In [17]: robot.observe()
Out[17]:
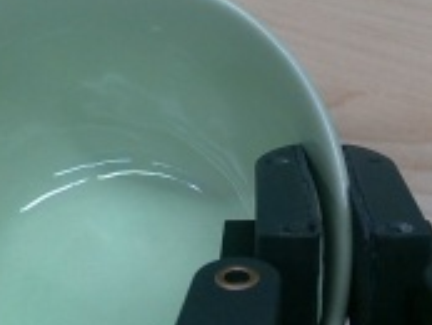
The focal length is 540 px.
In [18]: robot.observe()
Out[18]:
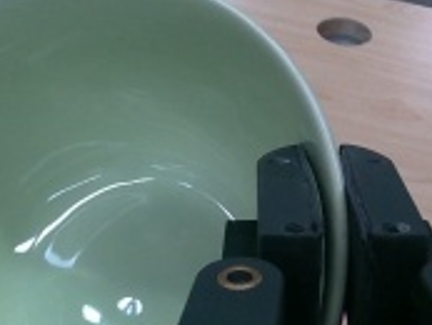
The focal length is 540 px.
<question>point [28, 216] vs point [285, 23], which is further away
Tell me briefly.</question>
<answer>Point [285, 23], by depth.</answer>
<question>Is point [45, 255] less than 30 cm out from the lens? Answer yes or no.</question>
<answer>yes</answer>
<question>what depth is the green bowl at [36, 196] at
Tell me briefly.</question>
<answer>15.4 cm.</answer>
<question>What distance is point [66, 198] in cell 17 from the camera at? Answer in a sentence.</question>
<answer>I'd say 16.0 cm.</answer>
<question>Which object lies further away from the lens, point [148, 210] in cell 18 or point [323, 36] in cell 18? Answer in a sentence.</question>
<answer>That would be point [323, 36] in cell 18.</answer>
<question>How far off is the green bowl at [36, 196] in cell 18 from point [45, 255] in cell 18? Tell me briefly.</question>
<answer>Somewhere around 1.7 cm.</answer>
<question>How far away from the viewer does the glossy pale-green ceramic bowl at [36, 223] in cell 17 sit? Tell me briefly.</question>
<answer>About 15.5 cm from the camera.</answer>
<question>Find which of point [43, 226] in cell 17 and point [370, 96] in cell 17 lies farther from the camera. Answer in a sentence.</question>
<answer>Point [370, 96] in cell 17 is deeper.</answer>
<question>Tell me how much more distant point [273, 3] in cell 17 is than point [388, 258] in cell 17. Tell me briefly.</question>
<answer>Estimated 20.2 cm.</answer>
